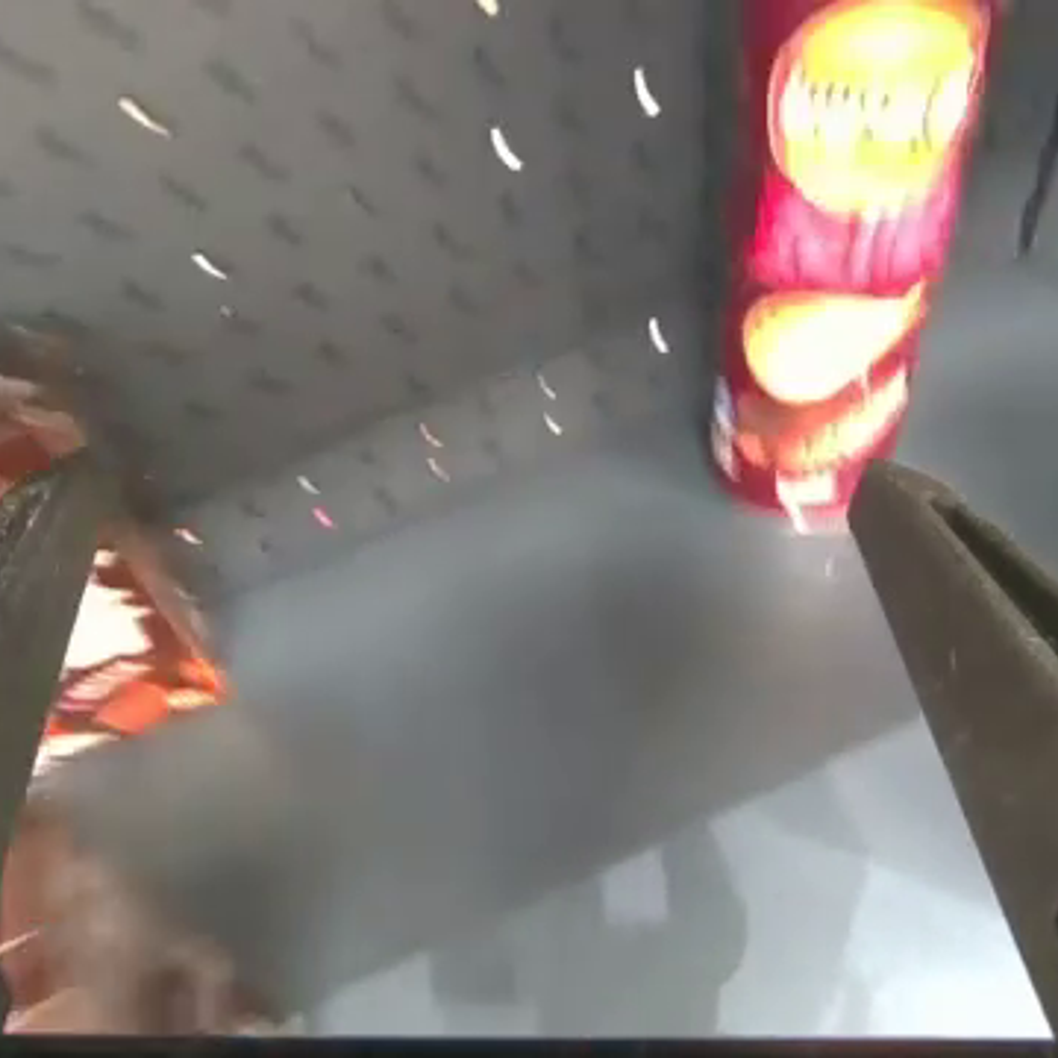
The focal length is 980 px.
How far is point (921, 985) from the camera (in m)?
0.265
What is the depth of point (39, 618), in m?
0.103
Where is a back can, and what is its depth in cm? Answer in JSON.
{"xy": [830, 265], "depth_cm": 26.6}
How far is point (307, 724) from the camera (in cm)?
34.8
